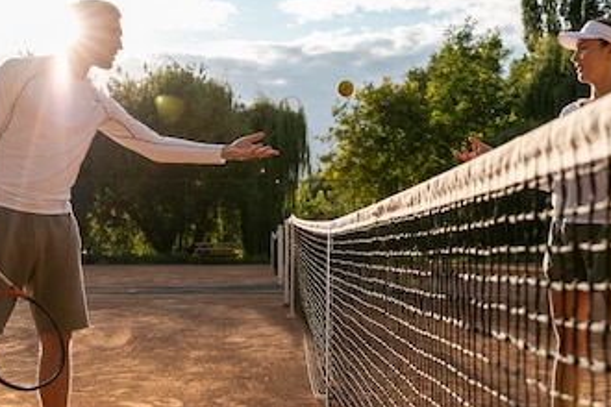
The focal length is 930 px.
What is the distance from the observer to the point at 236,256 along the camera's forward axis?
87.0 feet

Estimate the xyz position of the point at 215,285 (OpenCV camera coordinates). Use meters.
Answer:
(-1.56, 1.44, 16.35)

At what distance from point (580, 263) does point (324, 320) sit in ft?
9.21

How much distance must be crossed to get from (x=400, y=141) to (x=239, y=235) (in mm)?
10341

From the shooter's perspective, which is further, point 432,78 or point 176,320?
point 432,78

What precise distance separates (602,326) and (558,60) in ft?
102

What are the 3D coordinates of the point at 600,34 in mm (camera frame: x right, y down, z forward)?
(1247, -715, 3914)

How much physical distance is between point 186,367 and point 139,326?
9.67 ft

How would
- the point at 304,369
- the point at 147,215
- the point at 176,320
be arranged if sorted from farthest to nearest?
the point at 147,215
the point at 176,320
the point at 304,369

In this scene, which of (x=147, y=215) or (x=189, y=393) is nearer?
(x=189, y=393)

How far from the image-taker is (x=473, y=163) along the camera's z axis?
90.7 inches

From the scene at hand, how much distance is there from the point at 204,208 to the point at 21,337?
19.0m

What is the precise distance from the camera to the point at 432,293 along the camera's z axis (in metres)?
3.16

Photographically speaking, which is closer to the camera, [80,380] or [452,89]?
[80,380]

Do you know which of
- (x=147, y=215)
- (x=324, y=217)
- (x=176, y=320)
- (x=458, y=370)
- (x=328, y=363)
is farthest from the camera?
(x=147, y=215)

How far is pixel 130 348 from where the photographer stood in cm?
827

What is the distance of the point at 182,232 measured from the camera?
28.1 metres

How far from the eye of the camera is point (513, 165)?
2.01 meters

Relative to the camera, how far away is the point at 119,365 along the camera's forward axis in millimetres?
7308

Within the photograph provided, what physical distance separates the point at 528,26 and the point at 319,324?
36.5m

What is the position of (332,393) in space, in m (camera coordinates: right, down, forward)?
(0.17, 1.17, 5.72)

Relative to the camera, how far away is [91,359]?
24.9ft

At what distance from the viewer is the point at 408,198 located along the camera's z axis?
123 inches
